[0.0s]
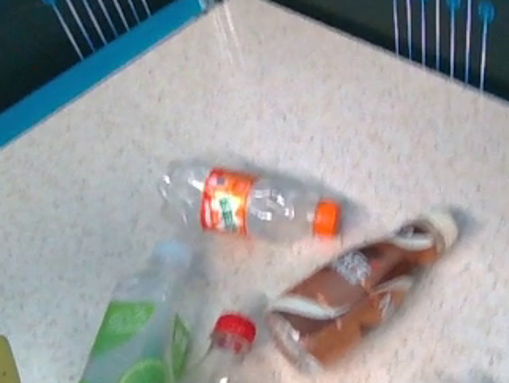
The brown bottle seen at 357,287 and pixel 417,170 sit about 0.17 m from each other.
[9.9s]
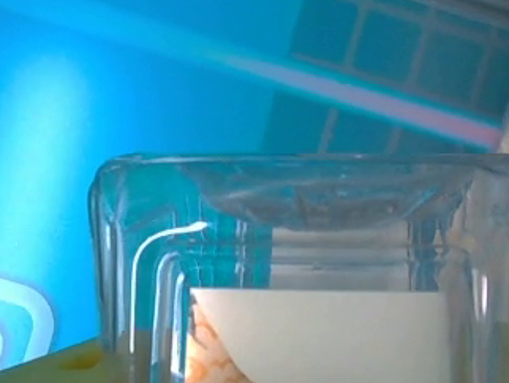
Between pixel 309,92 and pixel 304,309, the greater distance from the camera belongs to pixel 309,92.
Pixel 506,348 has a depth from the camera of 0.07 m.
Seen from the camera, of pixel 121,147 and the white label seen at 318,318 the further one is pixel 121,147.
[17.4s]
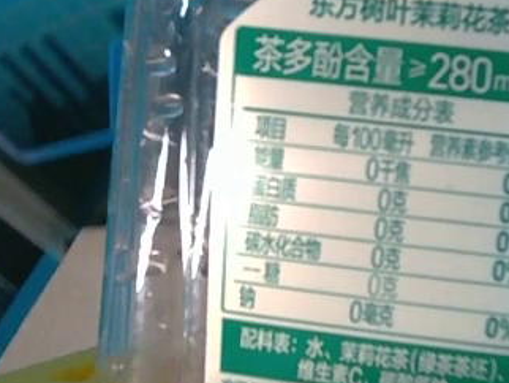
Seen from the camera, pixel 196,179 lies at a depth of 0.06 m.
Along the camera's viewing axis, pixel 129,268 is 0.07 m out.
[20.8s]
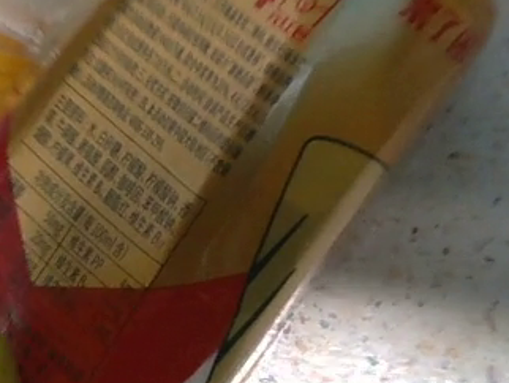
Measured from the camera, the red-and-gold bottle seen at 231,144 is 0.09 m away.
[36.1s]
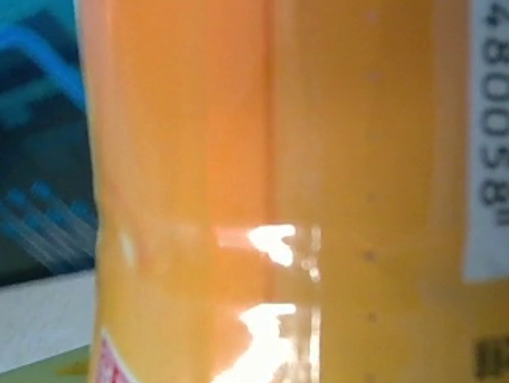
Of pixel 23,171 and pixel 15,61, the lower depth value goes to pixel 15,61.
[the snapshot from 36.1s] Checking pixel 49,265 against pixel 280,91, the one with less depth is pixel 280,91.
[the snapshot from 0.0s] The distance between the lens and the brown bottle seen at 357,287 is 0.43 m.
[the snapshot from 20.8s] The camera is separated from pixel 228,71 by 0.09 m.
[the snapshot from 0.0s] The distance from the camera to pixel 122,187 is 0.63 m.
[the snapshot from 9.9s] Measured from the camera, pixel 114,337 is 0.08 m away.
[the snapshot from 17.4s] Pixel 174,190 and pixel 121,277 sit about 0.01 m from each other.
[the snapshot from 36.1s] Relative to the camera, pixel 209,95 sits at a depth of 0.05 m.
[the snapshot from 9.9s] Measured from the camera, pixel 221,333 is 0.07 m away.
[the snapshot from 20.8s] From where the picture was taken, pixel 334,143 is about 0.09 m away.
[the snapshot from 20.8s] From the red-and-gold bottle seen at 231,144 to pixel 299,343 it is 0.08 m.
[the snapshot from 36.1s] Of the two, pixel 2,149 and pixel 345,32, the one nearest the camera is pixel 345,32.
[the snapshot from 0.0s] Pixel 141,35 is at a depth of 0.82 m.
